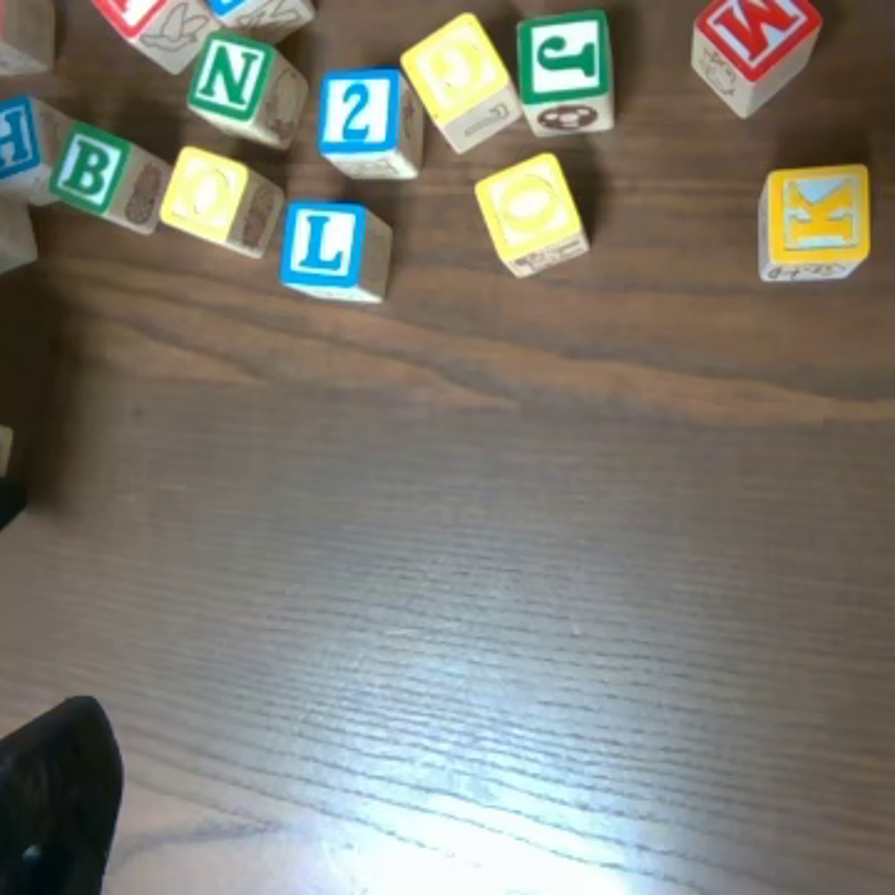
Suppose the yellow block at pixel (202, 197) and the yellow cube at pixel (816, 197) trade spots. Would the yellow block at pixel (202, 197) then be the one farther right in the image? yes
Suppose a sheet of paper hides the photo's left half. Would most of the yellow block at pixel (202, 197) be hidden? yes
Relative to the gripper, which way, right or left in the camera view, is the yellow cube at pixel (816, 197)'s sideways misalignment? right
